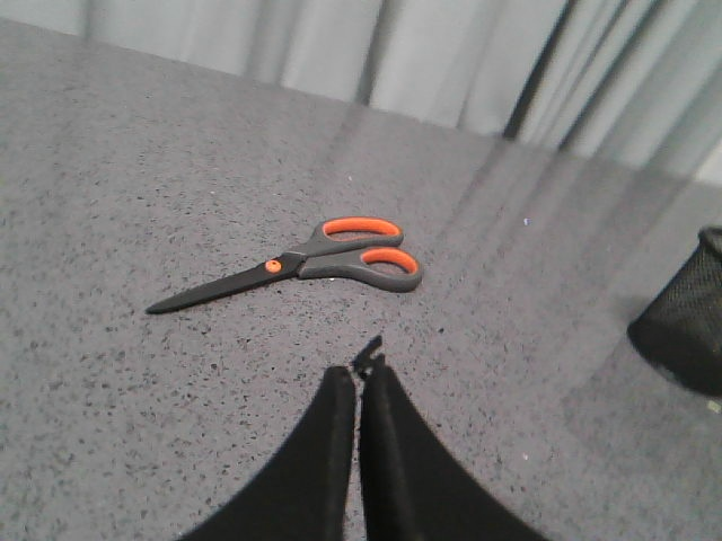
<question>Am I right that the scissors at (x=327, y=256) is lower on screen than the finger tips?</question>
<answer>No</answer>
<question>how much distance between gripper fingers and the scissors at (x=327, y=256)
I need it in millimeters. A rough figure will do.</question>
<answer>About 257 millimetres</answer>
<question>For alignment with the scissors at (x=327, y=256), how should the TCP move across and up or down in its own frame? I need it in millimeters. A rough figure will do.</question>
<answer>19 millimetres to the left, 63 millimetres down</answer>
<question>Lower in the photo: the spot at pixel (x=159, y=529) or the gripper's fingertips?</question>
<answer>The spot at pixel (x=159, y=529)</answer>
